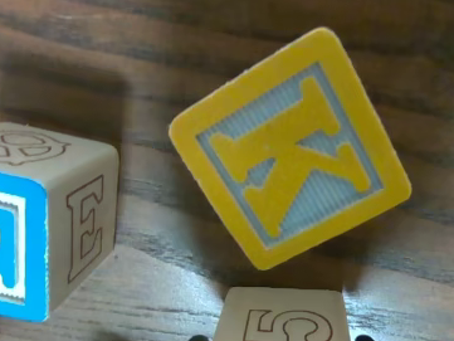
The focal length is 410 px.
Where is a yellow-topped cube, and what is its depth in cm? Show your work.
Pixel: (282, 142)
Endpoints: (208, 199), (372, 108)
Apparent size = √((372 - 208)² + (199 - 108)²) = 188 px
Physical size ≈ 2.9 cm
Depth = focal length × physical size / apparent size = 410 × 2.9 / 188 = 6.3 cm
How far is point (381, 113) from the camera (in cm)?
9.1
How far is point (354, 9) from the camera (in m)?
0.084
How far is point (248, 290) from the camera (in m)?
0.106
